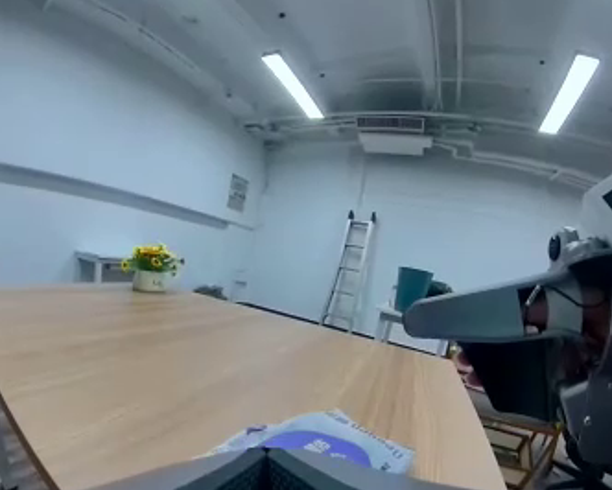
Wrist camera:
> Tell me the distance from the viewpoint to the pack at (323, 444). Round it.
It's 7 inches away.
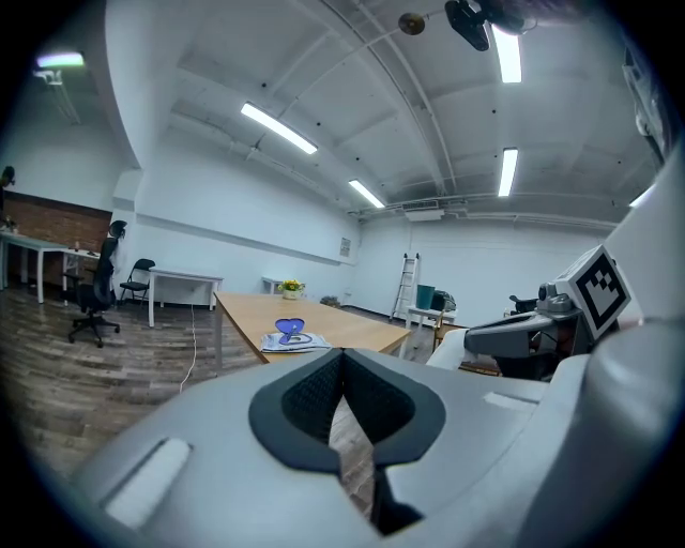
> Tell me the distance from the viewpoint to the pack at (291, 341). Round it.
It's 19 inches away.
